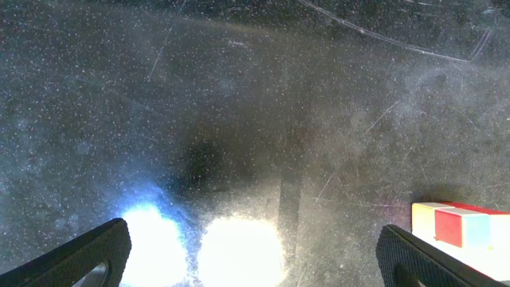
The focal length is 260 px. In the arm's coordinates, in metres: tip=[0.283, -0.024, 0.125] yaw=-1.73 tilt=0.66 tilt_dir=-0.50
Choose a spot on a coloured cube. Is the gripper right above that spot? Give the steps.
Coloured cube: pixel (461, 227)
Where the gripper would land: (230, 184)
Error right in the picture ≈ 0.171 m
Error up in the picture ≈ -0.030 m
Picture right, in the arm's axes = (cos(yaw), sin(yaw)) = (cos(-1.73), sin(-1.73)) = (-0.159, -0.987)
Picture up, in the arm's axes = (-sin(yaw), cos(yaw)) = (0.987, -0.159)
Move = error right × picture right + error up × picture up = 0.171 × (-0.159, -0.987) + (-0.030) × (0.987, -0.159) = (-0.057, -0.164) m
New position = tip + move = (0.283, -0.024) + (-0.057, -0.164) = (0.226, -0.188) m
Length of the move = √((-0.057)² + (-0.164)²) = 0.174 m
Lined up (within 0.02 m)? 0.174 ≥ 0.02, so no
